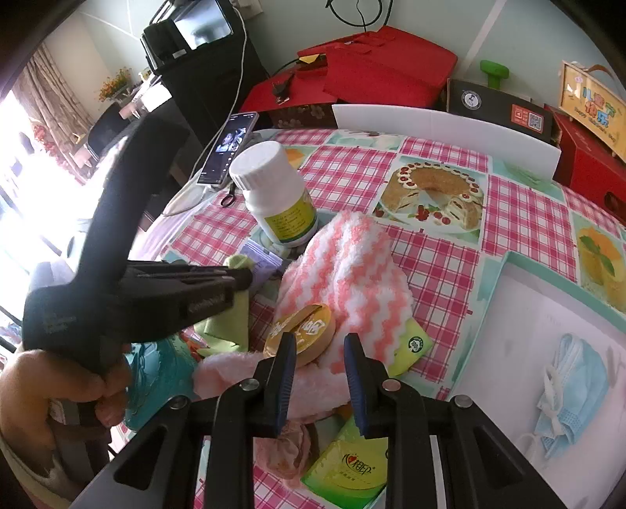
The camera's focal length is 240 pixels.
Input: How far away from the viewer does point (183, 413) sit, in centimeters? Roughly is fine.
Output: 6 centimeters
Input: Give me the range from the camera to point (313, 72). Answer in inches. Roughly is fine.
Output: 15 inches
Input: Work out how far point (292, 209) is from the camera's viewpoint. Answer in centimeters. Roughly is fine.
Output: 20 centimeters
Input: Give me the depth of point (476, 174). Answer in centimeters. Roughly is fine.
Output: 22 centimeters
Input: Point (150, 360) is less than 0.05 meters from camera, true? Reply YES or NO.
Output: NO
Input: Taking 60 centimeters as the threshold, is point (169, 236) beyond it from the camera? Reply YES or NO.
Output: NO
